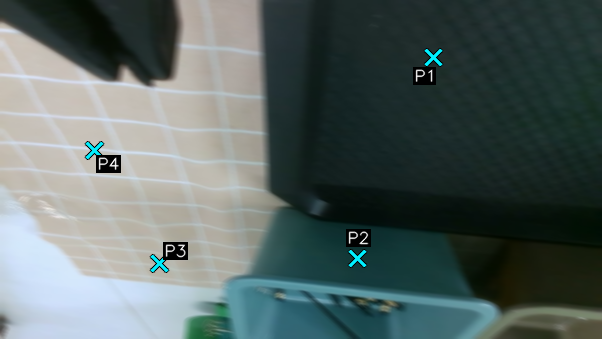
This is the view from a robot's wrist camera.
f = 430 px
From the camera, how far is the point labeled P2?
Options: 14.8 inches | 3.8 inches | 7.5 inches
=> 14.8 inches
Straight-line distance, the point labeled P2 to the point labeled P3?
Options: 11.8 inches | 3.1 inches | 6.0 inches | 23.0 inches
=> 11.8 inches
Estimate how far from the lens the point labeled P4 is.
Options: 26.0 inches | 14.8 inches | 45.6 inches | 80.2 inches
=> 14.8 inches
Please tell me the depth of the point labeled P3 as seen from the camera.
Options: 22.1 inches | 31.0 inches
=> 22.1 inches
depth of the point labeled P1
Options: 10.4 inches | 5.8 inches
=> 10.4 inches
